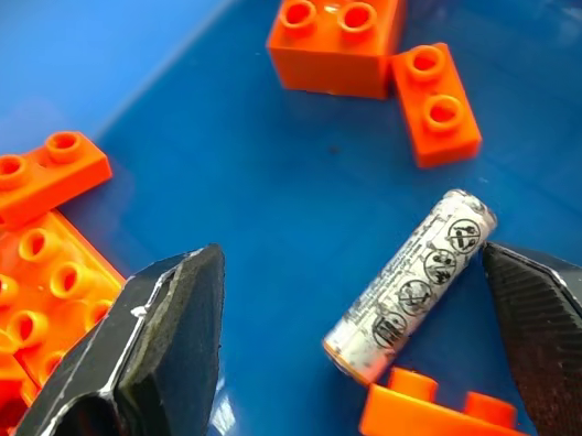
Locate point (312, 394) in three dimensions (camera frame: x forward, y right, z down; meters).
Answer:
(0.103, 0.005, 0.042)

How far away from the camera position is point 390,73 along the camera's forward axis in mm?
121

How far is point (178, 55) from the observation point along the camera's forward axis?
0.15 m

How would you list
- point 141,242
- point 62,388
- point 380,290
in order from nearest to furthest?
point 62,388, point 380,290, point 141,242

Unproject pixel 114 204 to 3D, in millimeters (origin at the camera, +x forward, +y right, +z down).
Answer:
(133, -54, -4)

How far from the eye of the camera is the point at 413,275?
9.6cm

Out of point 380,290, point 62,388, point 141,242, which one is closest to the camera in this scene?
point 62,388

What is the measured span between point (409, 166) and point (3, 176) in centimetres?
10.9

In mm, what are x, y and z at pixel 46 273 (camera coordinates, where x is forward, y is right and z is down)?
(113, -63, 14)

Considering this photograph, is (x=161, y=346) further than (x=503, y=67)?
No

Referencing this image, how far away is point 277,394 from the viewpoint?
4.10 inches

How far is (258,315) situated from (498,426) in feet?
0.19

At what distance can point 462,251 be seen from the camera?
9.7 cm

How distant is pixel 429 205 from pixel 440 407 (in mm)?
50

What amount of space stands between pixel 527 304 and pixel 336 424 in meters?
0.05

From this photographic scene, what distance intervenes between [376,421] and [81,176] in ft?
0.34

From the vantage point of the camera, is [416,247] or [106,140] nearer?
[416,247]

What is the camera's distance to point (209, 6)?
0.500 ft

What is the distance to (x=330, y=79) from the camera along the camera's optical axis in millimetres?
124

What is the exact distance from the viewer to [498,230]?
107 millimetres

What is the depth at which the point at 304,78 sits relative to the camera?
126 millimetres

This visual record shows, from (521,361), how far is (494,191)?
4.5cm
